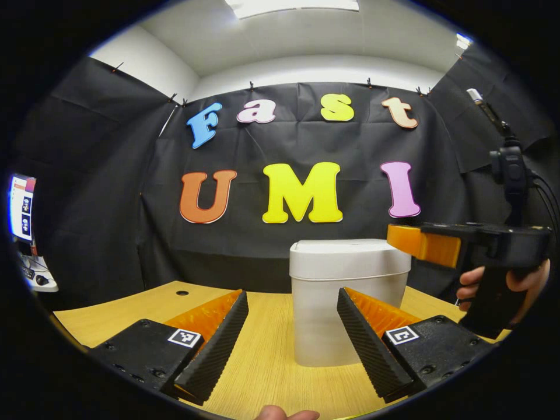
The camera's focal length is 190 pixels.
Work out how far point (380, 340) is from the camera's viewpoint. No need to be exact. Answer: about 0.06 m
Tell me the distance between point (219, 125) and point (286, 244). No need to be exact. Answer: about 0.87 m
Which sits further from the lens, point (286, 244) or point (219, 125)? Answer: point (219, 125)
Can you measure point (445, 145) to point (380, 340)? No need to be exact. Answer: about 1.15 m
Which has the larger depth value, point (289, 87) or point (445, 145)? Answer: point (289, 87)
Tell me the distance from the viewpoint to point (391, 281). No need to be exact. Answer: about 0.23 m
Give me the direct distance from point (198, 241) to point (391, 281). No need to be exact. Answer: about 0.82 m
